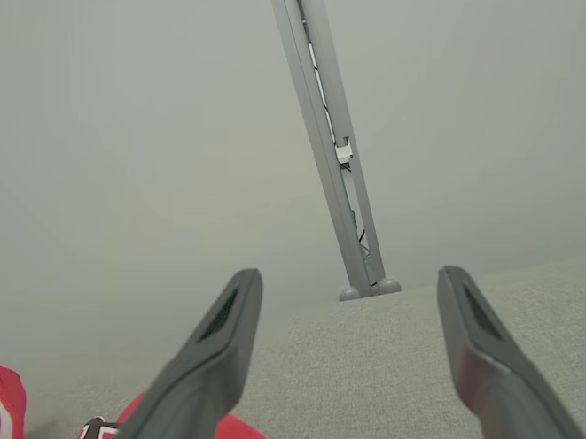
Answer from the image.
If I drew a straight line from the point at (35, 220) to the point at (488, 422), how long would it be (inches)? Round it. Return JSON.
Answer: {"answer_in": 36}
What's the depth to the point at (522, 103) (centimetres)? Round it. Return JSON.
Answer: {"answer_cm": 63}
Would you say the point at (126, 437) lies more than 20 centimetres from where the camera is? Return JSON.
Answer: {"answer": false}
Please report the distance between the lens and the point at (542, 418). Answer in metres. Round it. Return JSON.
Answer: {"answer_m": 0.06}
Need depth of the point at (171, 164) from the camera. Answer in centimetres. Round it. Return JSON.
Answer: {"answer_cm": 75}
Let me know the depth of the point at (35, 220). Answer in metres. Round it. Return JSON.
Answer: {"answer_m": 0.83}
